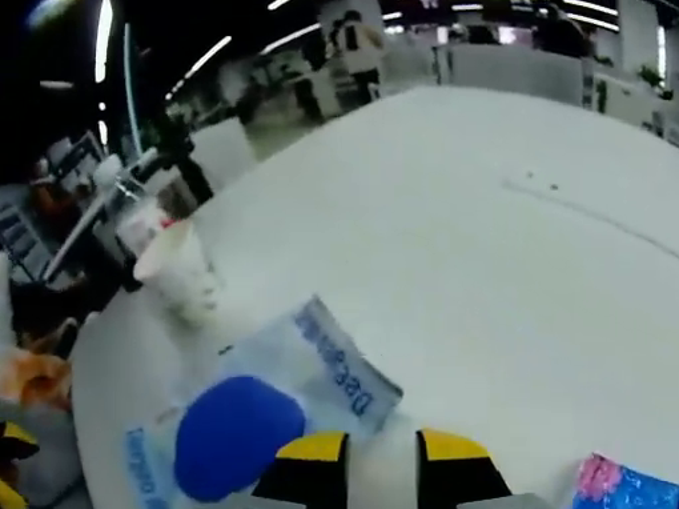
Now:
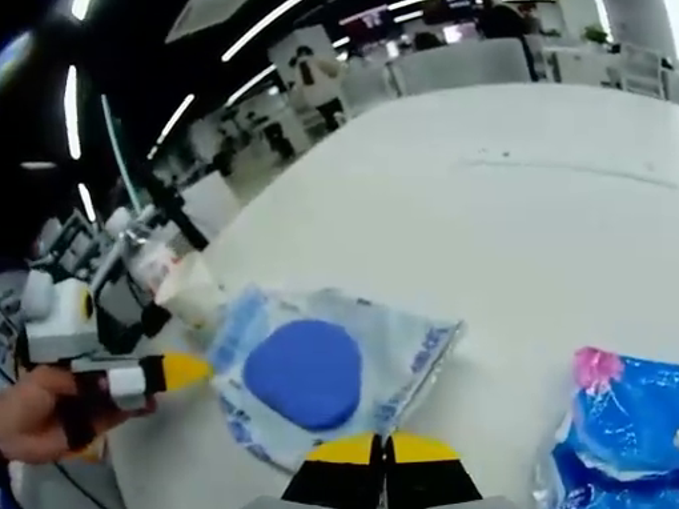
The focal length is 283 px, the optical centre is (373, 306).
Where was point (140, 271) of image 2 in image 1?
[123, 230]
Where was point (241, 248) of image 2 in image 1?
[243, 214]
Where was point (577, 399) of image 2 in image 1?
[571, 502]
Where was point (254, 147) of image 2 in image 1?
[281, 99]
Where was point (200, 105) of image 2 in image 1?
[235, 49]
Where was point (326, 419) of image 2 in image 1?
hidden
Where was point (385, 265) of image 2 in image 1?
[403, 288]
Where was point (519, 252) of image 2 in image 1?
[554, 315]
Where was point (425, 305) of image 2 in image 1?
[441, 354]
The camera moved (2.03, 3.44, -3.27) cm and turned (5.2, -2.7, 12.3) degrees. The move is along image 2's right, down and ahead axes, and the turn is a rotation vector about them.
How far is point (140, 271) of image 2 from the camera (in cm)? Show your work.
In image 1: (123, 230)
Lens distortion: too large to triangulate
Depth ≈ 21.9 cm
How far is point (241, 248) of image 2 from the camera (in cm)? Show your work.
In image 1: (243, 214)
Lens distortion: too large to triangulate
Depth ≈ 40.0 cm
